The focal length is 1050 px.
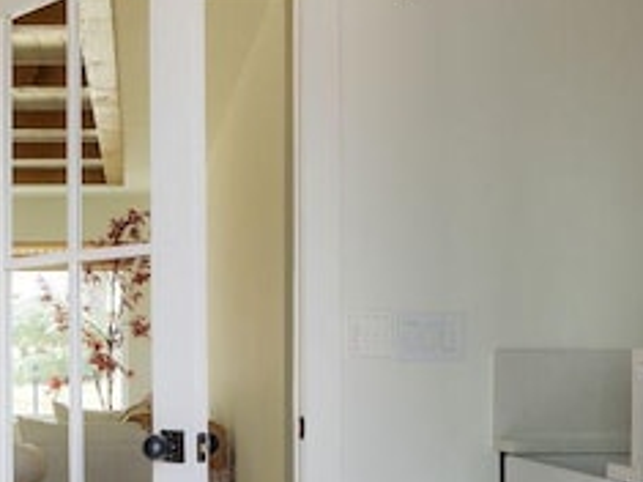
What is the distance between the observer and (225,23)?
4.34 meters

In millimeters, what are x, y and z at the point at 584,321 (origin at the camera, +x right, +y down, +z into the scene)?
(652, 213, 2817)

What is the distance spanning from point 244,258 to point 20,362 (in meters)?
2.67

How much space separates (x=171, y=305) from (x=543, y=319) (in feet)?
3.56

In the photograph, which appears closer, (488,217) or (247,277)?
(488,217)

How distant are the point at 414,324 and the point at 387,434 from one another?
29 centimetres

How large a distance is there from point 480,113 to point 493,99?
0.05 meters

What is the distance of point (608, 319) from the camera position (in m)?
2.83

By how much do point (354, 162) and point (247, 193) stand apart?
2.25 m

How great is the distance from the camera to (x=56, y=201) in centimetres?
241

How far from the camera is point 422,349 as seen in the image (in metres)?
2.74

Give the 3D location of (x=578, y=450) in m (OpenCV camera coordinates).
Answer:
(0.63, 0.52, 2.71)

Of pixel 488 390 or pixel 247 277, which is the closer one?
pixel 488 390

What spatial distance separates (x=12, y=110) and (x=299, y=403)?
1025mm

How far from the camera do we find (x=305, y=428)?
2662 mm

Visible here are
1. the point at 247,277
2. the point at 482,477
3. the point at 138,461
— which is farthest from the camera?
the point at 247,277

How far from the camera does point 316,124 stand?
2726 millimetres

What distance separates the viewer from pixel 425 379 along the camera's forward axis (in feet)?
8.97

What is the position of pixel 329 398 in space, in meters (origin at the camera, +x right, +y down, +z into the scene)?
(0.02, 0.40, 2.67)

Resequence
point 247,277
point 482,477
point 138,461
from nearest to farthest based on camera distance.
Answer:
point 138,461 < point 482,477 < point 247,277

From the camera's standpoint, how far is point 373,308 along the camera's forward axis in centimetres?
272

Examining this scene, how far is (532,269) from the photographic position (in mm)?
2811

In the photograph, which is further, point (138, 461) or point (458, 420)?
point (458, 420)
